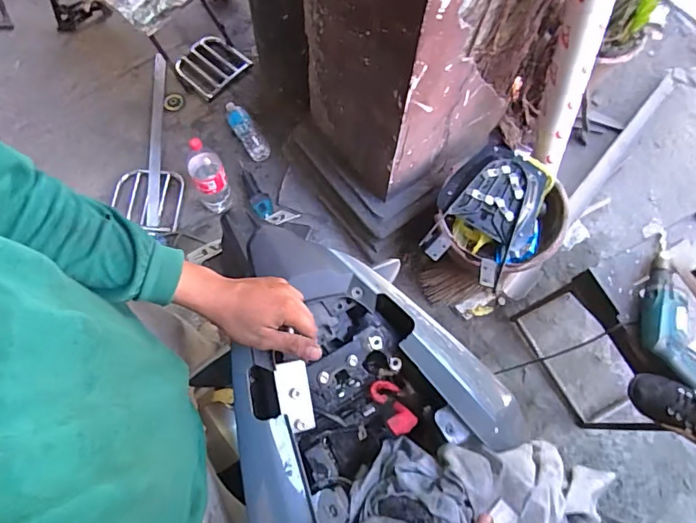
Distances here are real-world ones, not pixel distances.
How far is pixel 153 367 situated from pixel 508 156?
46.23 inches

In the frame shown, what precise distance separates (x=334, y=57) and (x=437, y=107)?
30.8cm

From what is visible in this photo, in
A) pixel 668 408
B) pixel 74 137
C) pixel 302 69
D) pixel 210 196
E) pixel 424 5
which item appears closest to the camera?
pixel 424 5

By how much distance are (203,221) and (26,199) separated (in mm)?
1234

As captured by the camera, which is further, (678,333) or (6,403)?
(678,333)

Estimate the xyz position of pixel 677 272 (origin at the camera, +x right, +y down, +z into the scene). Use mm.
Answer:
(734, 23, 1060)

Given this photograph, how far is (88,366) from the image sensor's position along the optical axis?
1.160 feet

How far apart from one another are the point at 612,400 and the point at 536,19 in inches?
43.58

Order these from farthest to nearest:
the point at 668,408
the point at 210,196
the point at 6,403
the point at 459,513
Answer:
the point at 210,196 → the point at 668,408 → the point at 459,513 → the point at 6,403

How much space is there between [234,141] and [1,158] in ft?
4.652

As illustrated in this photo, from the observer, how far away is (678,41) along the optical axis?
200.6 cm

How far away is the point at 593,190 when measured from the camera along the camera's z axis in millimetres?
1629

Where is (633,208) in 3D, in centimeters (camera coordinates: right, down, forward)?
(102.7, -18.9, 170.8)

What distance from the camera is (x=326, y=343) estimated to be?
618 mm

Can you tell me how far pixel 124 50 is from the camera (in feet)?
6.291

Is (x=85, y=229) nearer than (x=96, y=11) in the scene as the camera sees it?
Yes

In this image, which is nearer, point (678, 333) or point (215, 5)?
point (678, 333)

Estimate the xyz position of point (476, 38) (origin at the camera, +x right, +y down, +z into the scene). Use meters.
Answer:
(0.277, -0.483, 1.022)

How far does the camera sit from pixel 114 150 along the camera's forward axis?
70.02 inches

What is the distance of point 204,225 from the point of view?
163.3 centimetres

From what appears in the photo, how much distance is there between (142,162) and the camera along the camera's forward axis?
5.691ft

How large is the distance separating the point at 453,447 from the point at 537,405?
38.77 inches

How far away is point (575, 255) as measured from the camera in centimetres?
163.9
